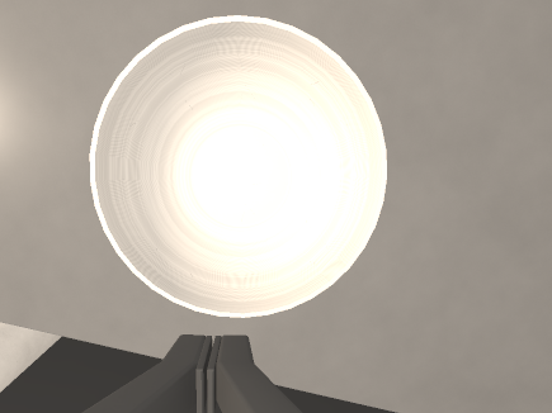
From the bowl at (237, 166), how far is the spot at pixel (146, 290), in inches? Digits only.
4.8
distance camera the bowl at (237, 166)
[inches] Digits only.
10.0
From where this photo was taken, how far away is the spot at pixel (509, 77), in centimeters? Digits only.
27.3
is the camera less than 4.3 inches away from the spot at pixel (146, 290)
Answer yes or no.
No.
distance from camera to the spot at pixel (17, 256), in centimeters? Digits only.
24.5
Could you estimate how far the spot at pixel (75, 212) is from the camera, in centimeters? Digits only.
24.7
